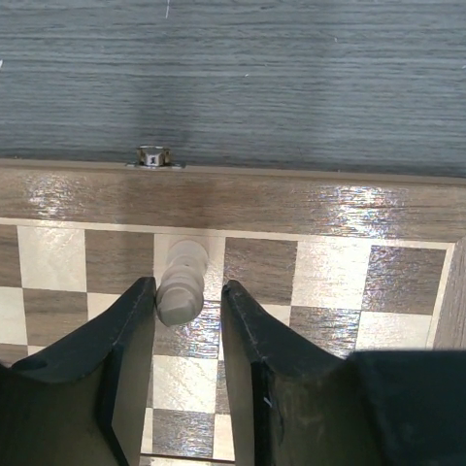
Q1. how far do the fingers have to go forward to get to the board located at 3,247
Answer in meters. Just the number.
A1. 0.036

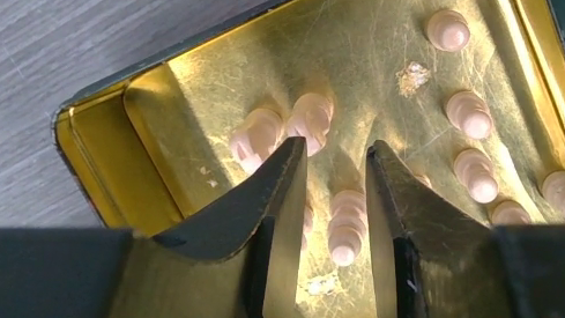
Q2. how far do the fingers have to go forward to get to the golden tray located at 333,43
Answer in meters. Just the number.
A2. 0.067

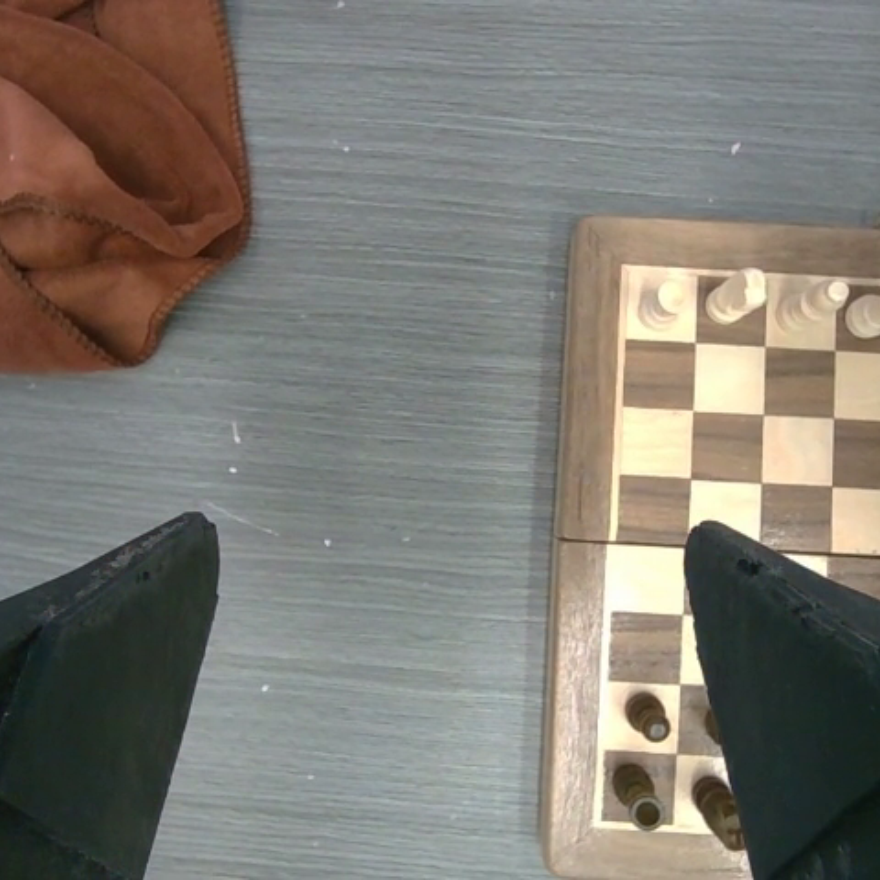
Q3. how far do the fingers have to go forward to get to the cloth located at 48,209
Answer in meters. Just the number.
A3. 0.184

